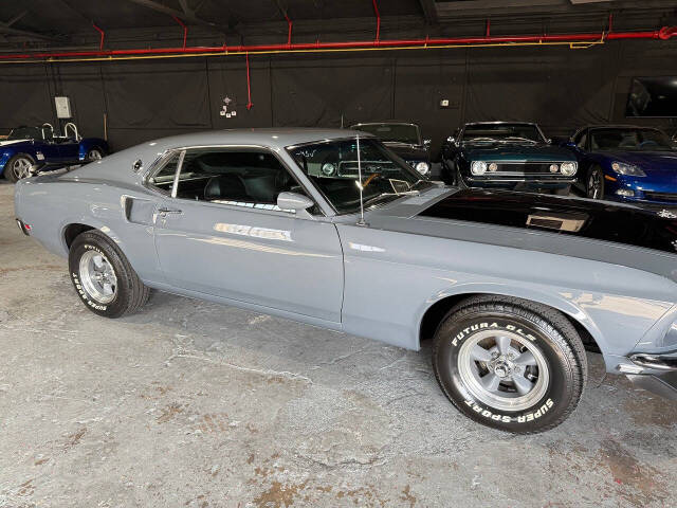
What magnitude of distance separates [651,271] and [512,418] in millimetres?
908

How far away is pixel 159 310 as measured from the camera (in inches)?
147

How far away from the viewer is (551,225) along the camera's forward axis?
244cm

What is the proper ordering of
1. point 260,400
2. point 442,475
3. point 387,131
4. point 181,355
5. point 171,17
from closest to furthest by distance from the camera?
point 442,475, point 260,400, point 181,355, point 387,131, point 171,17

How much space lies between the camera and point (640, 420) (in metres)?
2.38

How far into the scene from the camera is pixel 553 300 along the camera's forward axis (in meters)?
2.02

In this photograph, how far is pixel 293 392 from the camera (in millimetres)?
2650

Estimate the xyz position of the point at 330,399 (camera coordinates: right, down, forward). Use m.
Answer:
(-0.04, 0.80, 2.58)

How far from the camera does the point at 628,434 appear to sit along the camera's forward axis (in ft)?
7.45

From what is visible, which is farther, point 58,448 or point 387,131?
point 387,131

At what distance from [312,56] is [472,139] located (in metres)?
6.51

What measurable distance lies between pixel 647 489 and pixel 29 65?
19.1 m

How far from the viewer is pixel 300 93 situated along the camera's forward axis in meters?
13.0

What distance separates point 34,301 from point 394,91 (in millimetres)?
10301

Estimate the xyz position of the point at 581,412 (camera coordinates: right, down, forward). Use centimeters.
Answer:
(127, 82, 244)

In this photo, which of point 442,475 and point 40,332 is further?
point 40,332

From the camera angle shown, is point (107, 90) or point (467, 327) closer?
point (467, 327)

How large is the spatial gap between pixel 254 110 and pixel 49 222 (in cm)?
1069

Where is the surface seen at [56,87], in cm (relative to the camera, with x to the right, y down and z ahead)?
(-926, -547, 1534)

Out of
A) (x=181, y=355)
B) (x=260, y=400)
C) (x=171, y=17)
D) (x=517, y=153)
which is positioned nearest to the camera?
(x=260, y=400)

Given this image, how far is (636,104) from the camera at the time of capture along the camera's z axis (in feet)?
35.7

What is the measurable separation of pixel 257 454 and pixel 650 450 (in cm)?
181

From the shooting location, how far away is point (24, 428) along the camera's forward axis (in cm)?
234
